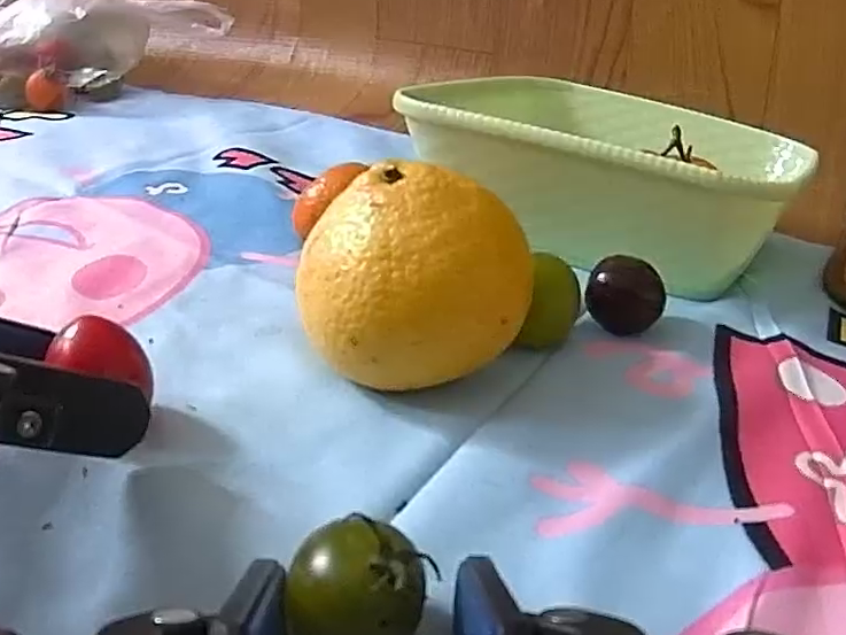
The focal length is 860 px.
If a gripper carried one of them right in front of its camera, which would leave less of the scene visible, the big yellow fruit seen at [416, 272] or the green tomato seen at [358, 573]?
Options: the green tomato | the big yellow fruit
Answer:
the big yellow fruit
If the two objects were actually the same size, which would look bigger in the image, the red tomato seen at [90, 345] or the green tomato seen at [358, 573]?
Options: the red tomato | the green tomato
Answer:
the green tomato
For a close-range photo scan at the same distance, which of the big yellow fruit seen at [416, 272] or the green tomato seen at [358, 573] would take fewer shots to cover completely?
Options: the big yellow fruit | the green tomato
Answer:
the green tomato
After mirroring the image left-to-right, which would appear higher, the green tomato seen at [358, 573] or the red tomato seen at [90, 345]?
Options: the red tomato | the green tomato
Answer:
the red tomato
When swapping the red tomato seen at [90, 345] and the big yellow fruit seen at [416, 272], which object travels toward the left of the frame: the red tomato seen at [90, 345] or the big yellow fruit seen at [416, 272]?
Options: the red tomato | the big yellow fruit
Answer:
the big yellow fruit
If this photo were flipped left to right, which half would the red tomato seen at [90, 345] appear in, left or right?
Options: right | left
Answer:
right
